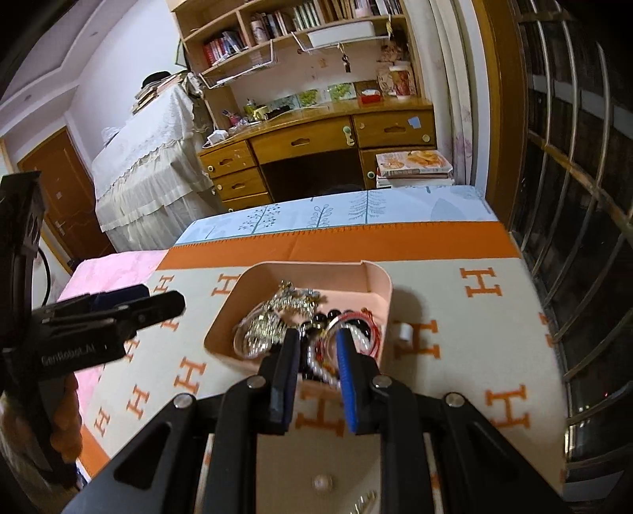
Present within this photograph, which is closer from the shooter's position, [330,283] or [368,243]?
[330,283]

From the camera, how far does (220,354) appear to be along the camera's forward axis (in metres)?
0.24

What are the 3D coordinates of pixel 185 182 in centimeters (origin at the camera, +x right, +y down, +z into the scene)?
(-75.3, -51.3, 117.0)

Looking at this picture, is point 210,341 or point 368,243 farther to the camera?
point 368,243

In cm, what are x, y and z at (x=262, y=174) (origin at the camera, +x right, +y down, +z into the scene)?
(-27.4, -49.4, 113.5)

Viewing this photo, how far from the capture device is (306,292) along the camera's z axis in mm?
288

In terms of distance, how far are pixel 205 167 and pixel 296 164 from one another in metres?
0.53

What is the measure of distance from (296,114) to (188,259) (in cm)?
102.7

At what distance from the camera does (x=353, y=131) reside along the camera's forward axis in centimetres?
87.3

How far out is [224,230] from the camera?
47.8 cm

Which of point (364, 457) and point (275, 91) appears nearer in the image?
point (364, 457)

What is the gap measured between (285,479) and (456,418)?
0.18 metres

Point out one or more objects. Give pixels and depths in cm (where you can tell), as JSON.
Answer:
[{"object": "pink tray", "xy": [379, 285], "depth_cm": 24.4}, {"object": "loose pearl", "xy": [320, 482]}]

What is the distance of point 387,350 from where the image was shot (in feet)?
0.71

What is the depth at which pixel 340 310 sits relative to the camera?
264 millimetres

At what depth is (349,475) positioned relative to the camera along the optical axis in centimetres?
14.5

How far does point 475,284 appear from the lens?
23.4cm

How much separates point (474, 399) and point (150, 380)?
387 millimetres
